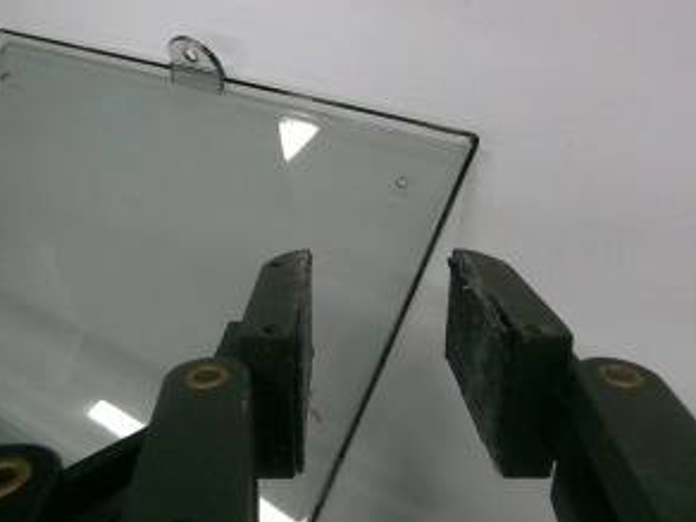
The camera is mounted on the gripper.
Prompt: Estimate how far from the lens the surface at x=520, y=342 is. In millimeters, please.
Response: 67

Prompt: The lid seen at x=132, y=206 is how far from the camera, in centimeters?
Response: 16.5

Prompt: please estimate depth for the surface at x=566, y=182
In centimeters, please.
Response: 13.0

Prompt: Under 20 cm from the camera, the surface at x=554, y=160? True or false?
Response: true

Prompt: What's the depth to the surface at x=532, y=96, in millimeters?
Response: 137

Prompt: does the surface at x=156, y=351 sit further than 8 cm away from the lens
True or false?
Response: true

